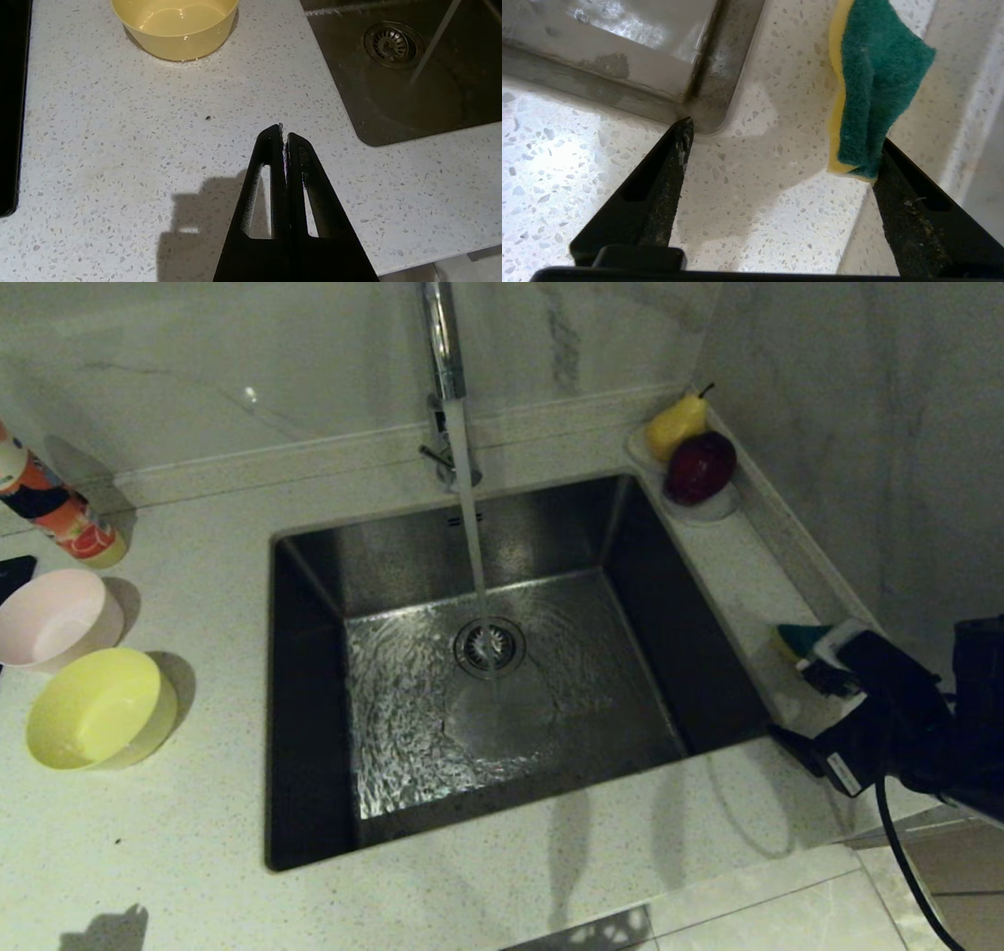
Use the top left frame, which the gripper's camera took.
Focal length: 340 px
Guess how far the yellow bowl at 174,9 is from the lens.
35.3cm.
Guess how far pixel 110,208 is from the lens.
26.1cm.
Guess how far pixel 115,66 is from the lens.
32.0cm.
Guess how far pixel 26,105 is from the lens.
29.8cm.
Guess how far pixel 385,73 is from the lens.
59.4cm.
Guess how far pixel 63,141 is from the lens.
28.5cm.
